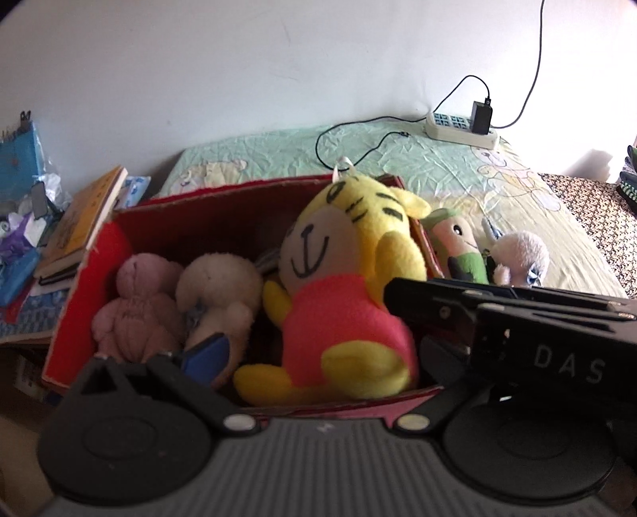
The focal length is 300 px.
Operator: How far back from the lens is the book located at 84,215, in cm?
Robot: 41.1
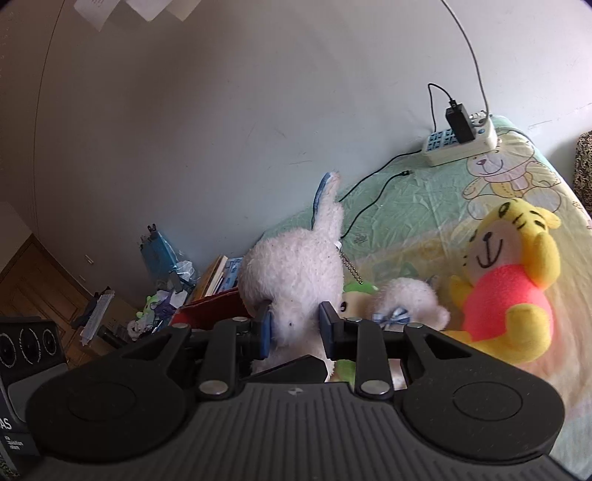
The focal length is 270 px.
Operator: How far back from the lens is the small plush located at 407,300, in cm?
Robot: 25.8
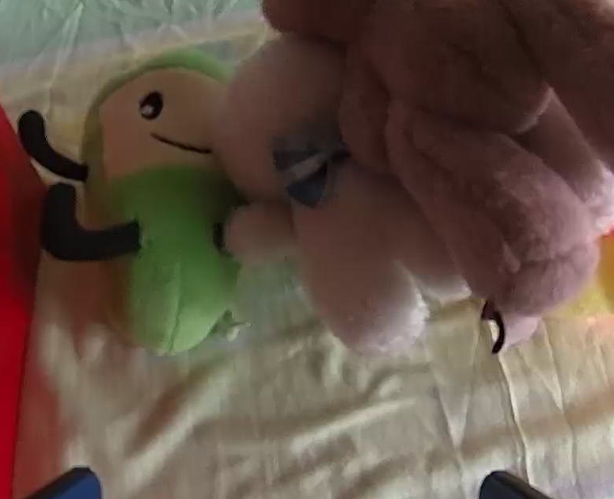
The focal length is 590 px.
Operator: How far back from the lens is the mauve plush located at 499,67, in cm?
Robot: 14.5
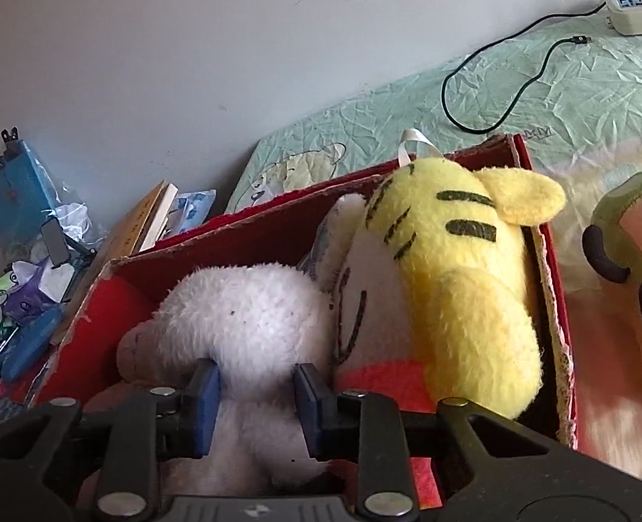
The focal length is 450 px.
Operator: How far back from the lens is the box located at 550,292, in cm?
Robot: 13.0
